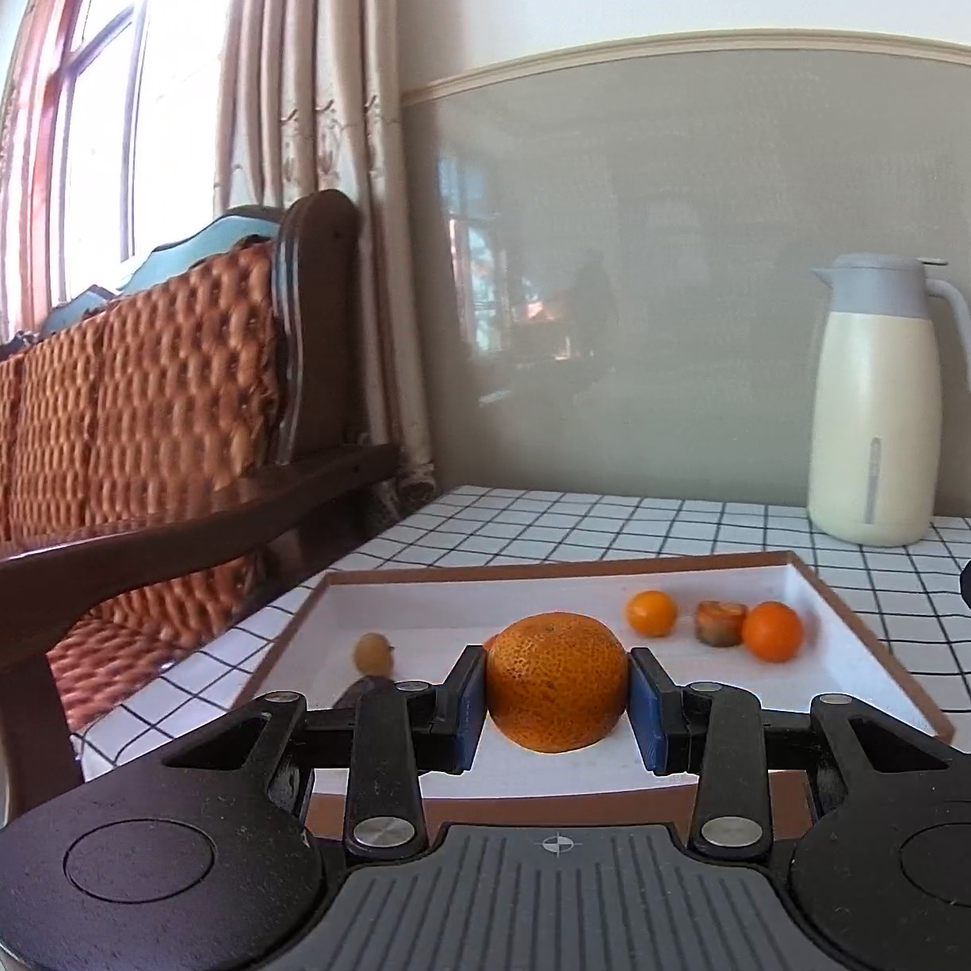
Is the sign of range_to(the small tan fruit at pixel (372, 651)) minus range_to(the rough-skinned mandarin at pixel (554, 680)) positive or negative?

Positive

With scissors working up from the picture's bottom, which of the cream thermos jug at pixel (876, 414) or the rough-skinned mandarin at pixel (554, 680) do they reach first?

The rough-skinned mandarin

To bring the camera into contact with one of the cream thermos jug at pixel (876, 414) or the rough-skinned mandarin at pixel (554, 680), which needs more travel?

The cream thermos jug

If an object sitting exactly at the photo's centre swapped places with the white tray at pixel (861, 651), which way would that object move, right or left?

Right

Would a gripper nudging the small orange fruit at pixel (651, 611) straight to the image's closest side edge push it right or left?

Right

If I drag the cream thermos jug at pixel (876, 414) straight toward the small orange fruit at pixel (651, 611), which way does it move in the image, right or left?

Left

